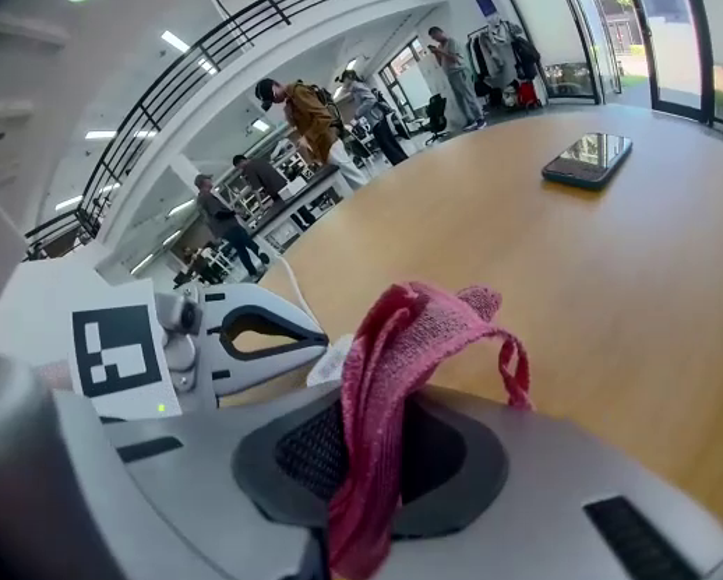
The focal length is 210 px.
**Find the depth of the cloth seen at column 381, row 397. Answer in inches.**
3.3

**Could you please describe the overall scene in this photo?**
A gripper in the foreground holds a reddish-pink knitted fabric item above a light wooden table, with a second gripper and a black-and-white square marker to the left. A phone lies on the table. Behind it is a bright indoor space with several people, work benches, a railing and a rack of clothes.

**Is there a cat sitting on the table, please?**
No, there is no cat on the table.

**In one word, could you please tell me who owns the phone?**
Unknown.

**The cloth seen at column 381, row 397 from pixel column 568, row 259, distance in inches?**
6.9

